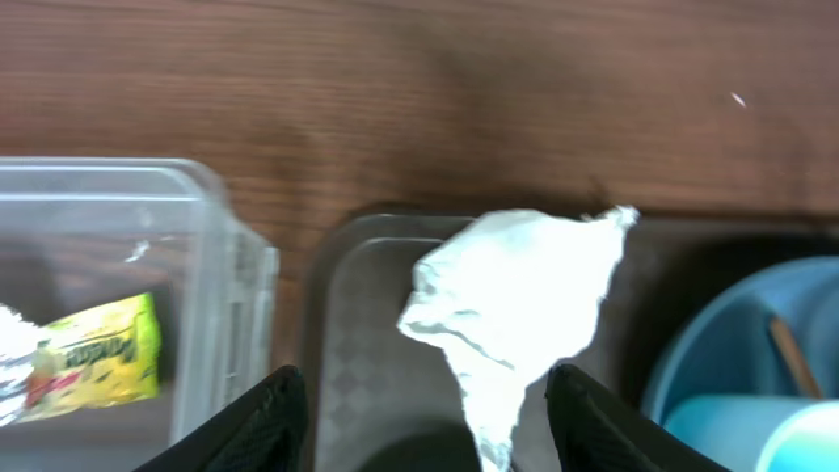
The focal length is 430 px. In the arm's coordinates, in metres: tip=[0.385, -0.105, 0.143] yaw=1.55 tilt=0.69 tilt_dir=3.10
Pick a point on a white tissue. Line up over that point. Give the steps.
White tissue: at (511, 286)
Where the gripper would land: (416, 356)
Gap right in the image ≈ 0.048 m
Gap up in the image ≈ 0.036 m
Image right, in the arm's axes = (cos(yaw), sin(yaw)) = (cos(1.55), sin(1.55)) = (0.021, 1.000)
Image up, in the arm's axes = (-sin(yaw), cos(yaw)) = (-1.000, 0.021)
Move = gap right × image right + gap up × image up = 0.048 × (0.021, 1.000) + 0.036 × (-1.000, 0.021) = (-0.035, 0.049) m
New position = tip + move = (0.385, -0.105) + (-0.035, 0.049) = (0.350, -0.056) m
Distance to move = √((-0.035)² + 0.049²) = 0.060 m
Lined up before the move (within 0.02 m)? 0.060 ≥ 0.02, so no
